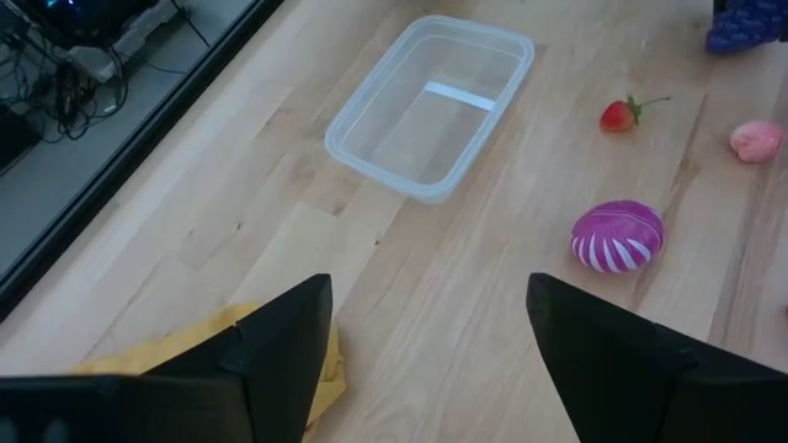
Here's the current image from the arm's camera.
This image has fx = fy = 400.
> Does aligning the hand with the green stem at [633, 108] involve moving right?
Yep
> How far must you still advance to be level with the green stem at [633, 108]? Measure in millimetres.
Approx. 239 mm
